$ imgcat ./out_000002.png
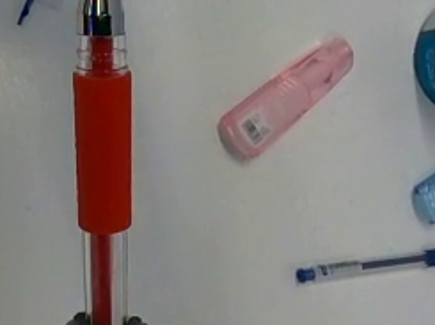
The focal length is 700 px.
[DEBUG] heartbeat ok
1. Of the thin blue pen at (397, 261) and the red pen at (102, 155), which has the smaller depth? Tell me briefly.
Going with the red pen.
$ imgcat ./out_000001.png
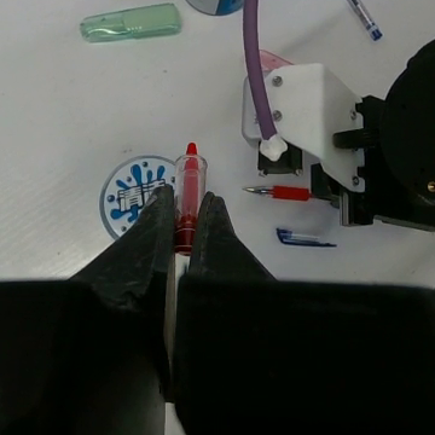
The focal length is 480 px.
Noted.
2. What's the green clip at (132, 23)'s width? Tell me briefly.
Just about 1.0 inches.
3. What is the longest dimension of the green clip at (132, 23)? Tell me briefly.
Somewhere around 3.4 inches.
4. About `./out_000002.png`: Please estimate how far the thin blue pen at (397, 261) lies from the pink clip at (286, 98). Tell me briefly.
About 4.7 inches.
